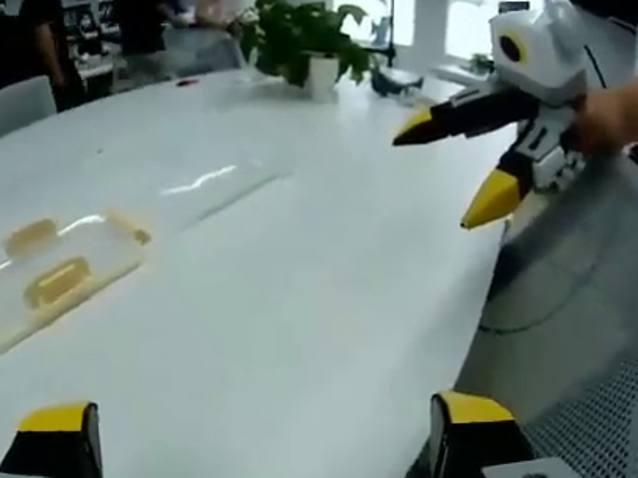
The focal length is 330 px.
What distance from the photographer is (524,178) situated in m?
0.21

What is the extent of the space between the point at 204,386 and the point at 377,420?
4.17 inches

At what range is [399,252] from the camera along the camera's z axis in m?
0.31

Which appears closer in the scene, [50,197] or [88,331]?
[88,331]

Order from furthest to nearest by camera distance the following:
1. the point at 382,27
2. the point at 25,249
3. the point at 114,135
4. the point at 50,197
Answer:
the point at 382,27, the point at 114,135, the point at 50,197, the point at 25,249

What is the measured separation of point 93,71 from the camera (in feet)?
6.98

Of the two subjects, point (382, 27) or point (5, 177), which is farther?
point (382, 27)

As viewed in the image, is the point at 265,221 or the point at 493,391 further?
the point at 265,221

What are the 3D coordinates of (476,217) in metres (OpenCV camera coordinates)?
(0.108, -0.015, 0.208)

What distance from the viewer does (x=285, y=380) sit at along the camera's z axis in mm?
189

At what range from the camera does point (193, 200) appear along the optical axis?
35.1cm

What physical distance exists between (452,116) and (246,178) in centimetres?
25.3

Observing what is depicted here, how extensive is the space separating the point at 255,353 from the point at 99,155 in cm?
46.5

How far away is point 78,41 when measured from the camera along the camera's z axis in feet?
9.21

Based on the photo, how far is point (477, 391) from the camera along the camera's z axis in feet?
0.62

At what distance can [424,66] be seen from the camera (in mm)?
4579

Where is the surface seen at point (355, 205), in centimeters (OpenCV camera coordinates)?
(4.2, -3.8, 37.2)

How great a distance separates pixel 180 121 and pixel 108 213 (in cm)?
37.4

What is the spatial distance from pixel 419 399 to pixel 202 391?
13.4 centimetres

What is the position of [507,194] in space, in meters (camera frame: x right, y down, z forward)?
(0.134, -0.031, 0.206)

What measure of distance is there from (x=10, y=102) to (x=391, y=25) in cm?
222.8

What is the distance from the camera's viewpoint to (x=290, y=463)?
0.15 meters

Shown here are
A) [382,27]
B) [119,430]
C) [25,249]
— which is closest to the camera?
[119,430]
